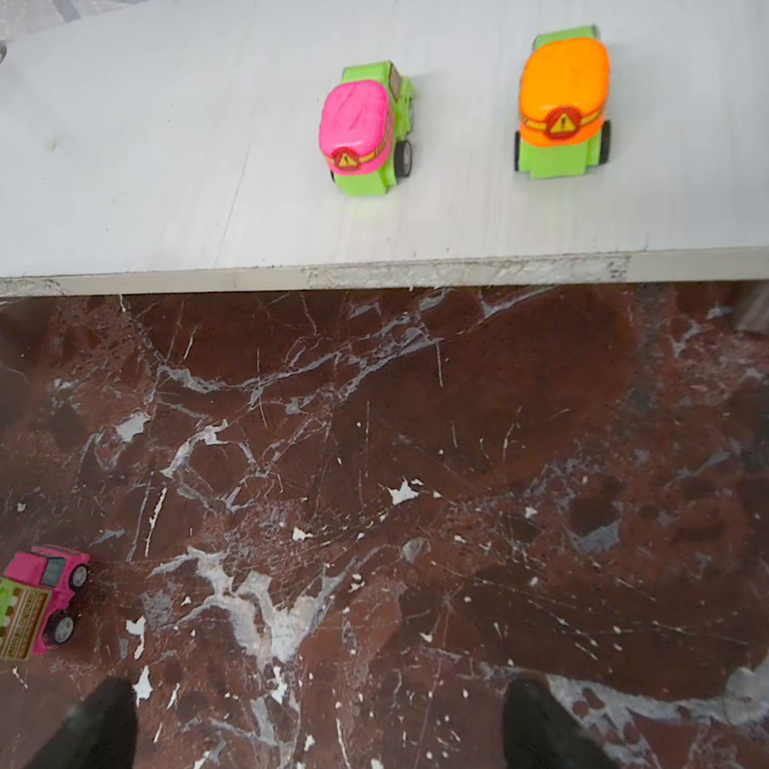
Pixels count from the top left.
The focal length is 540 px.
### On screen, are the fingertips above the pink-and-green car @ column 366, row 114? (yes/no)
no

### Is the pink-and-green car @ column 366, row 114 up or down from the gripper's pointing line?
up

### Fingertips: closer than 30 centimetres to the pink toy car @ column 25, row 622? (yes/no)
yes

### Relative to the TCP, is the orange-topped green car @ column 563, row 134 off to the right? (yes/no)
yes

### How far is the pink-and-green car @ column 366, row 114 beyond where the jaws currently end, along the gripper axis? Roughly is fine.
6 inches

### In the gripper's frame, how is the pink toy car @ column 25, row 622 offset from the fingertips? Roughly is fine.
5 inches to the left; 4 inches down; 5 inches forward

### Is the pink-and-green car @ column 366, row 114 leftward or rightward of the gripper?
right

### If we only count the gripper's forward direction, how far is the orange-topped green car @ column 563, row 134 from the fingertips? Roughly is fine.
5 inches

